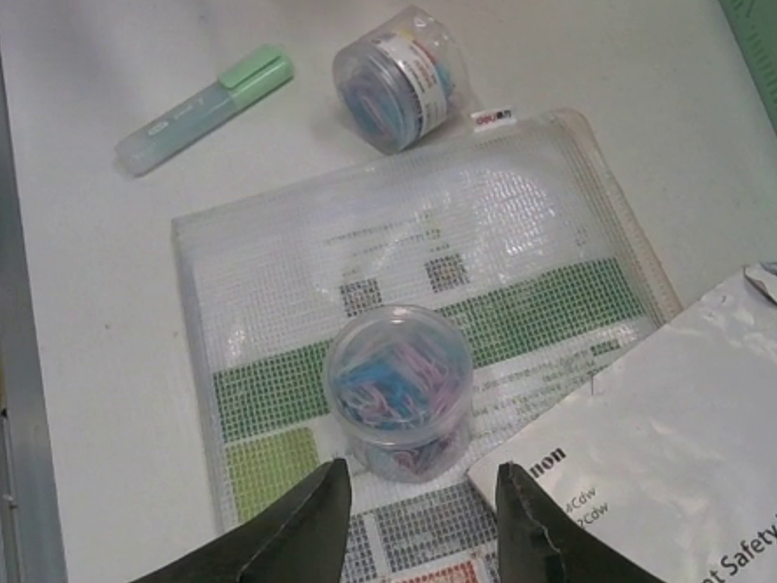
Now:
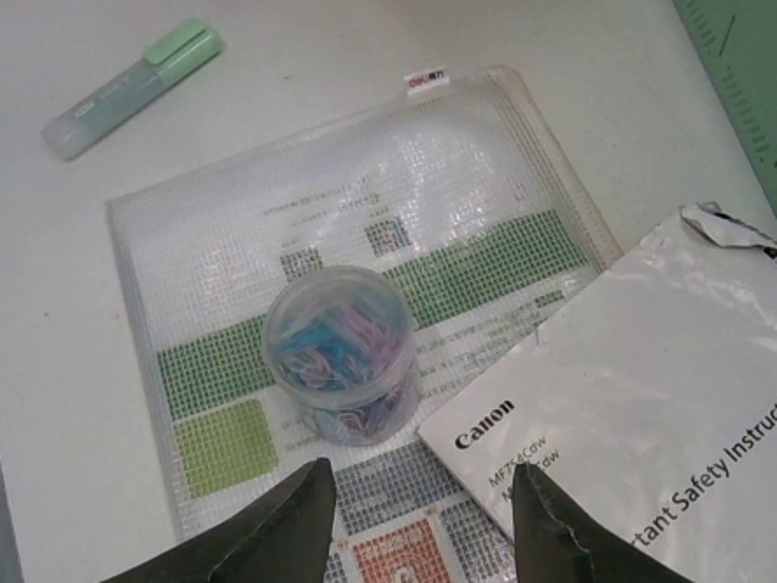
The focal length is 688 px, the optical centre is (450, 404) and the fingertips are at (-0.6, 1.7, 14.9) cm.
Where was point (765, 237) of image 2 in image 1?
out of view
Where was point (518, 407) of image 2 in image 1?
[570, 456]
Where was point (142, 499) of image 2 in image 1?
[190, 518]
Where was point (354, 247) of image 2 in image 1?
[413, 281]
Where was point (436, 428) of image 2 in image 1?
[486, 470]
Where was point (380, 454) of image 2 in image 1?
[428, 492]
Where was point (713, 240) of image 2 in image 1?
[775, 302]
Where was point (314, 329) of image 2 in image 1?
[373, 365]
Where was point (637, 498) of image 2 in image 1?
[686, 558]
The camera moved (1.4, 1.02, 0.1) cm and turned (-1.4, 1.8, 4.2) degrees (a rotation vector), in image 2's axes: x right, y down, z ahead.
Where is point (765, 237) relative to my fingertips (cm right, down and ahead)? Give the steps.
Match in image 1: out of view, so can't triangulate
Estimated depth ~ 30.2 cm
Right of the camera ~ 14.0 cm
Down from the camera ~ -7.4 cm
From the fingertips = (right, down, depth) - fingertips = (14.0, -7.4, 30.2) - (-0.6, 1.7, 14.9) = (14.6, -9.1, 15.3) cm
Would closing now pinch that exact spot? no
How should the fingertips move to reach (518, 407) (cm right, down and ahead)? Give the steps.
Match in image 1: (570, 456)
Lens distortion: small
Corrected for the turn = (570, 456) rotated by (1.4, -1.8, -4.2) degrees = (551, 431)
Shift in x = 551 - 518 = 33 px
Pixels from centre = 551 - 450 = 101 px
Depth = (focal length * move right - pixels from centre * move ahead) / shift = (688 * 1.4 - 101 * 0.1) / 33 = (963.2 - 10.1) / 33 = 953.1 / 33 = 28.9 cm
Right of the camera = (x - centre x) * depth / focal length = (518 - 450) * 28.9 / 688 = 2.9 cm
Down from the camera = (y - centre y) * depth / focal length = (407 - 404) * 28.9 / 688 = 0.1 cm
From the fingertips = (right, down, depth) - fingertips = (2.9, 0.1, 28.9) - (-0.6, 1.7, 14.9) = (3.5, -1.6, 14.0) cm
Would closing now pinch that exact spot? no
